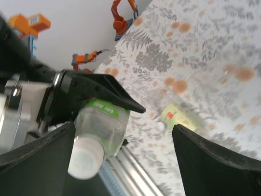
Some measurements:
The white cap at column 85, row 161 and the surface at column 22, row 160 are 8.8 cm apart.
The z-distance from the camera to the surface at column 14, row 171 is 6.7 cm.
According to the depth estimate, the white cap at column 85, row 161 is 15.6 cm from the camera.
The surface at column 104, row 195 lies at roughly 58.9 cm from the camera.
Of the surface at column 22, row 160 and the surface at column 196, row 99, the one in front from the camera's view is the surface at column 22, row 160.
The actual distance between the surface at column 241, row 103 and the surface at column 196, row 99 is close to 11.3 cm.
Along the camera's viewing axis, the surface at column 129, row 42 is 77.9 cm out.
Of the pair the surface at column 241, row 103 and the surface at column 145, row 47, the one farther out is the surface at column 145, row 47.
